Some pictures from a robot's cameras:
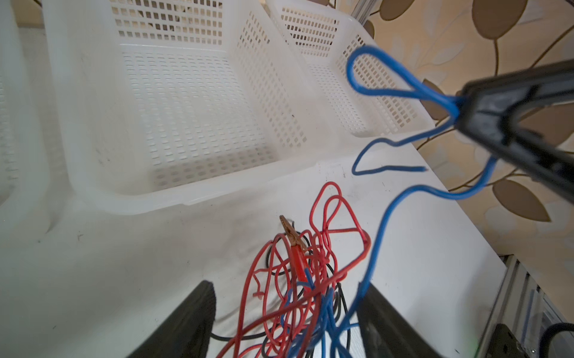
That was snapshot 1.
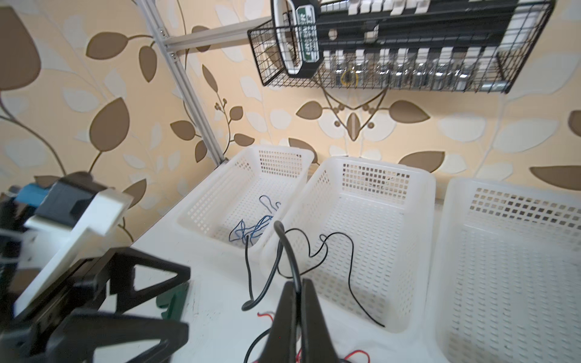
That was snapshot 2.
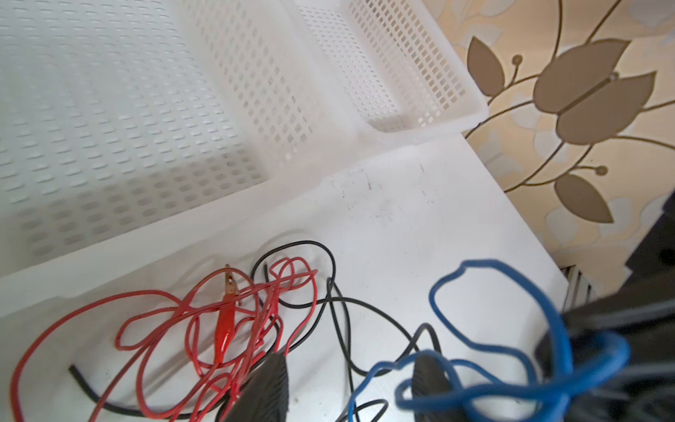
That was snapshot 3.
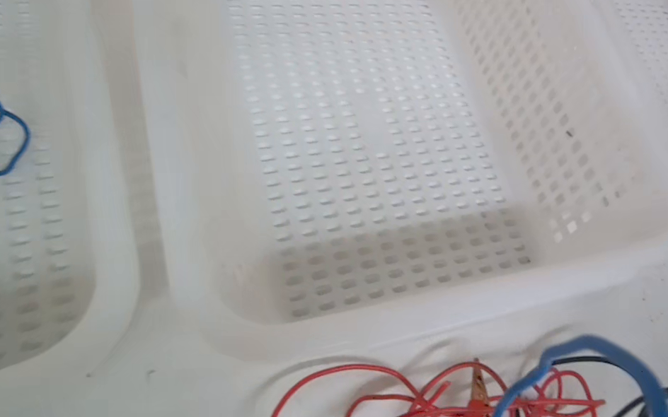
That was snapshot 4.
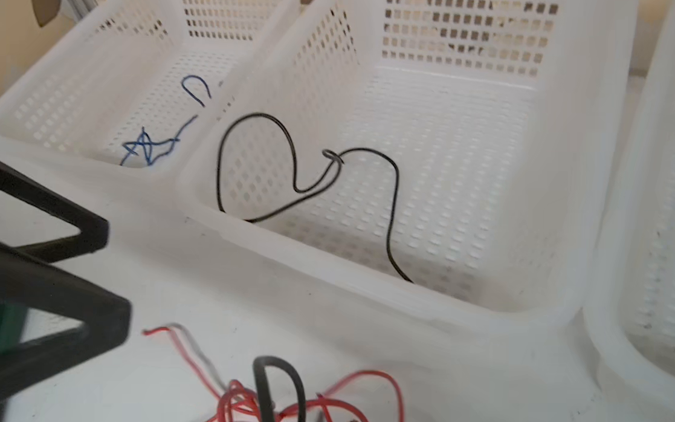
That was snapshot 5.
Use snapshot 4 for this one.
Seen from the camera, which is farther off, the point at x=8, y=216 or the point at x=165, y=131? The point at x=8, y=216, I'd say.
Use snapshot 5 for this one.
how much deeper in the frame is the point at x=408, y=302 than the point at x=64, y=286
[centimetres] Around 11.3 cm, I think.
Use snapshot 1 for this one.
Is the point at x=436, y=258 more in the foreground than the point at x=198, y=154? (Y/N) N
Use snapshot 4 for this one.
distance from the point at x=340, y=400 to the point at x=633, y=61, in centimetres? Around 26.5 cm.
